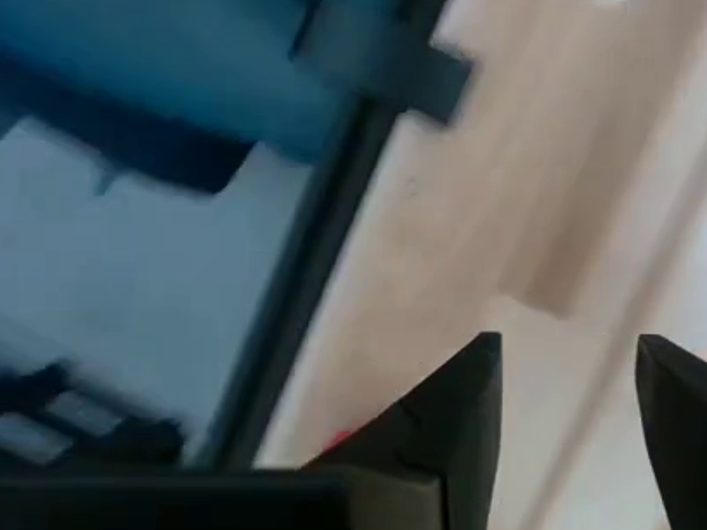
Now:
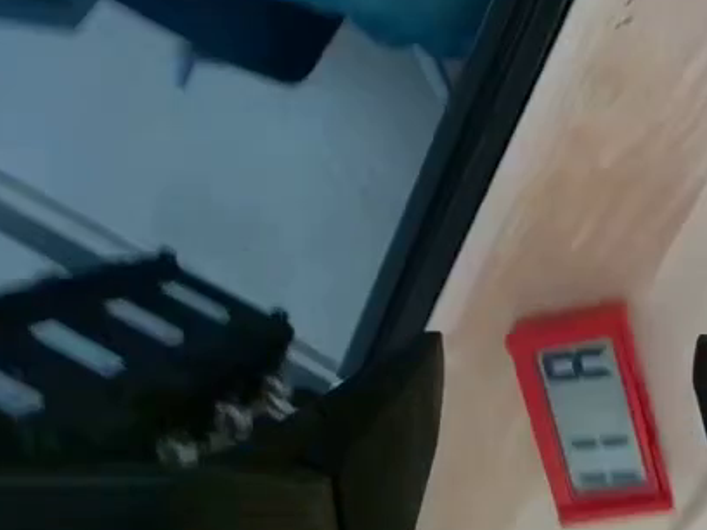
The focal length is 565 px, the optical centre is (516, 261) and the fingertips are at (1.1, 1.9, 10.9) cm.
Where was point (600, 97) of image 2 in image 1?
[393, 251]
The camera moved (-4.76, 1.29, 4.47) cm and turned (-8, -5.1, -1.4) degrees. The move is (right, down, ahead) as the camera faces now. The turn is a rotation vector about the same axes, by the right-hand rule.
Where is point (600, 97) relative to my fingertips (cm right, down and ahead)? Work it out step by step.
Match in image 1: (393, 251)
Lens distortion: small
With the camera's turn undone = (393, 251) rotated by (8, 5.1, 1.4) degrees = (445, 170)
Shift in x = 445 - 600 = -155 px
Pixels from centre = 445 - 516 = -71 px
Depth = (focal length · move right - pixels from centre · move ahead) / shift = (565 · (-4.76) - (-71) · 4.47) / (-155) = (-2689.4 - (-317.37)) / (-155) = -2372.03 / (-155) = 15.3 cm
Right of the camera = (x - centre x) · depth / focal length = (600 - 516) · 15.3 / 565 = 2.3 cm
Down from the camera = (y - centre y) · depth / focal length = (97 - 261) · 15.3 / 565 = -4.4 cm
From the fingertips = (right, down, depth) - fingertips = (2.3, -4.4, 15.3) - (1.1, 1.9, 10.9) = (1.2, -6.3, 4.4) cm
Is that point where the fingertips would close? no
